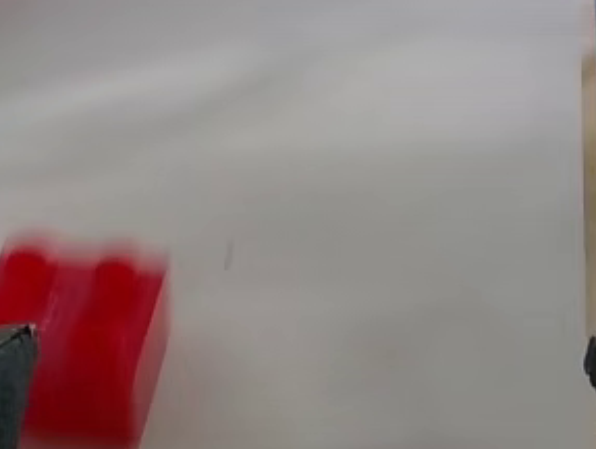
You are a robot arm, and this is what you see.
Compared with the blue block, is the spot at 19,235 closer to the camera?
There isn't a blue block in this view.
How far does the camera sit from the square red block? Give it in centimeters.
13.1 centimeters, roughly.
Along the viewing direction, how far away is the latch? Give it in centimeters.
There isn't a latch in this view.
